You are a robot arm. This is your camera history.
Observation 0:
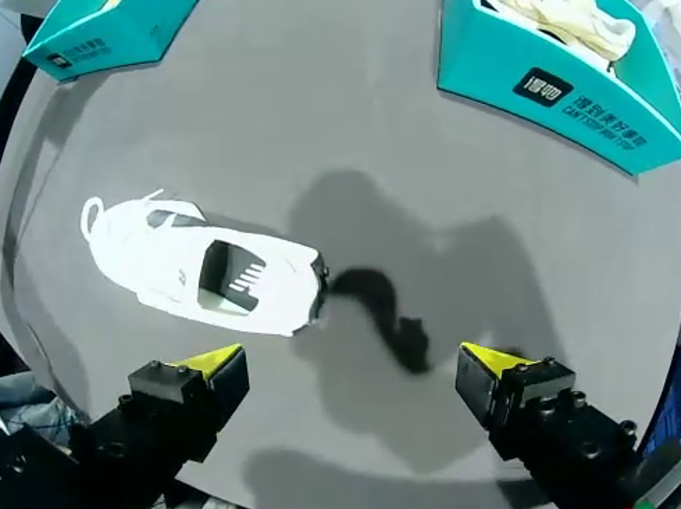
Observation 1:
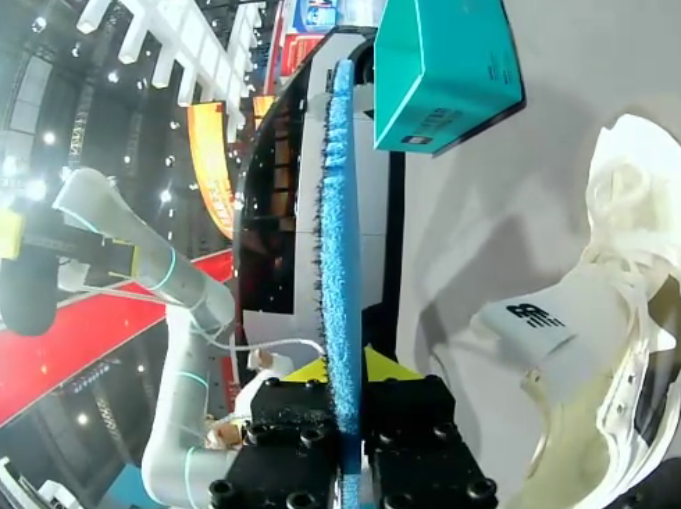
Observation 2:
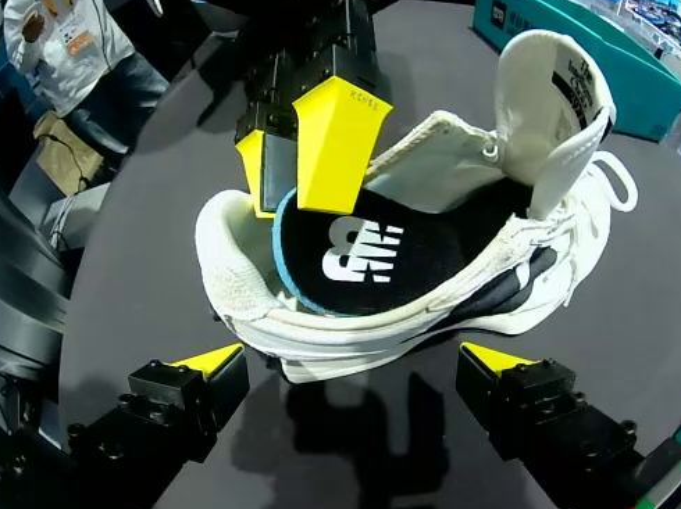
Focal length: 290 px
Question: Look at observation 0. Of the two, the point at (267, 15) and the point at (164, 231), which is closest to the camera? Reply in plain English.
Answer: Of the point at (267, 15) and the point at (164, 231), the one in front from the camera's view is the point at (164, 231).

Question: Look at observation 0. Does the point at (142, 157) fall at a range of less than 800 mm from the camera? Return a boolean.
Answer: true

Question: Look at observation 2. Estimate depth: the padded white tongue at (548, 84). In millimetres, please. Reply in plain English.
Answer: Looking through the camera, the padded white tongue at (548, 84) is about 81 mm away.

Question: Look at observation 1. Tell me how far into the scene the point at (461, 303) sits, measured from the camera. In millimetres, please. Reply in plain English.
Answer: The point at (461, 303) lies at roughly 494 mm from the camera.

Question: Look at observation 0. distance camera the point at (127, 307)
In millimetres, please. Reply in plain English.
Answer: The scene depth at the point at (127, 307) is 309 mm.

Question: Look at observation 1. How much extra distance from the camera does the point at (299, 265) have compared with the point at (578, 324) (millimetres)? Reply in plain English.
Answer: The offset in depth of the point at (299, 265) relative to the point at (578, 324) is 2514 mm.

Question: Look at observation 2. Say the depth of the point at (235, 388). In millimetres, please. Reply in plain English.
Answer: The camera is separated from the point at (235, 388) by 102 mm.

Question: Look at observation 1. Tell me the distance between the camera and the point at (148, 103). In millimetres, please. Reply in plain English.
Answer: The point at (148, 103) has a depth from the camera of 4632 mm.

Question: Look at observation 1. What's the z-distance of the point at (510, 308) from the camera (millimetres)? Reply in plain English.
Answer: The z-distance from the camera to the point at (510, 308) is 103 mm.

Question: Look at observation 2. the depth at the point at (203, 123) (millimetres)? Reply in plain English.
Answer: Measured from the camera, the point at (203, 123) is 327 mm away.

